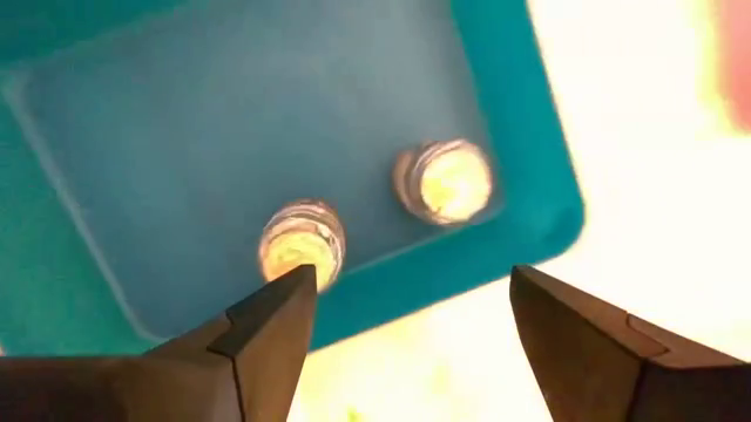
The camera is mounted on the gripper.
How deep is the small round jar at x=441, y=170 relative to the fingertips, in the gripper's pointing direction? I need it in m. Approx. 0.066m.
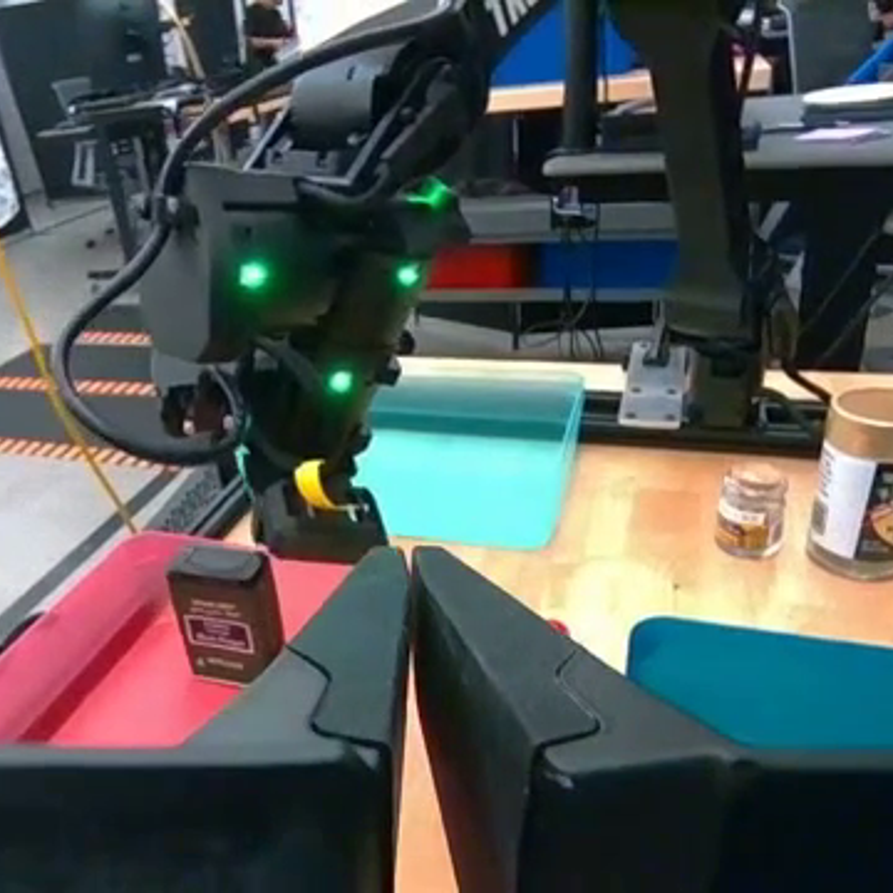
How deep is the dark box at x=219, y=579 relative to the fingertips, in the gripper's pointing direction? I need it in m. Approx. 0.311m.
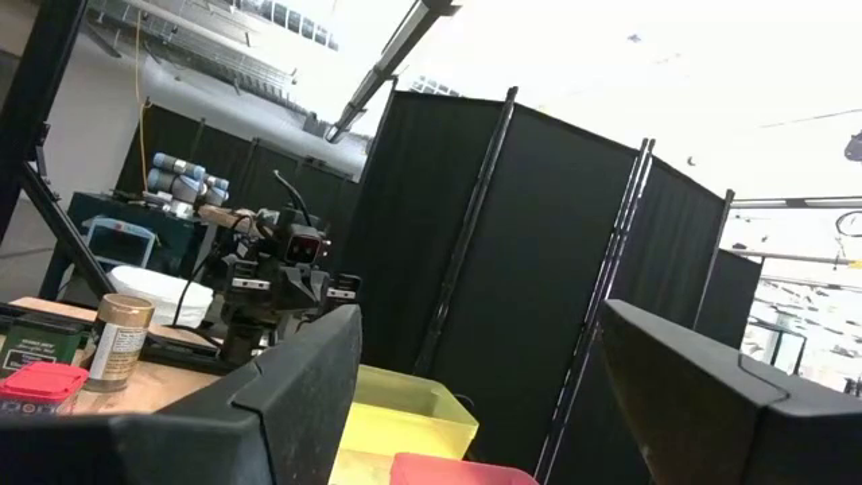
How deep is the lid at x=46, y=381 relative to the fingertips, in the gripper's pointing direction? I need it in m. Approx. 0.212m.
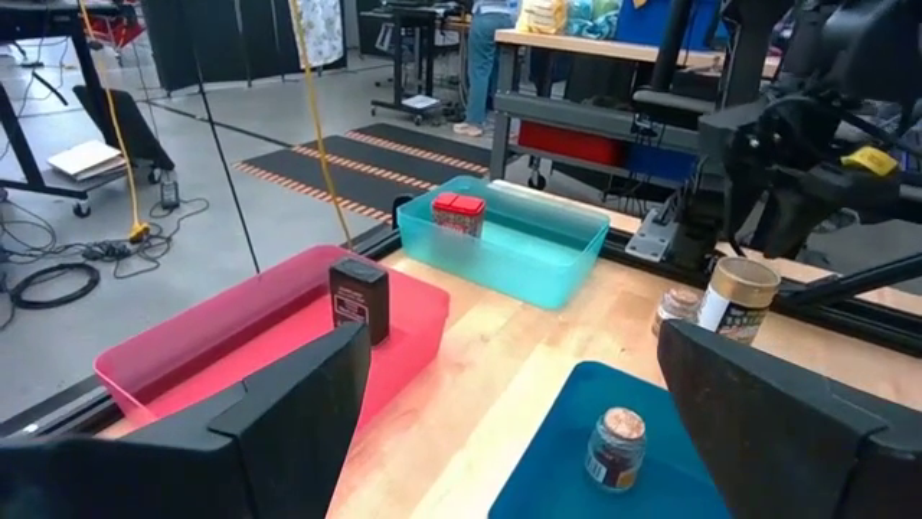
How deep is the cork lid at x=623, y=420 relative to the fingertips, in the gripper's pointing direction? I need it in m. Approx. 0.195m.
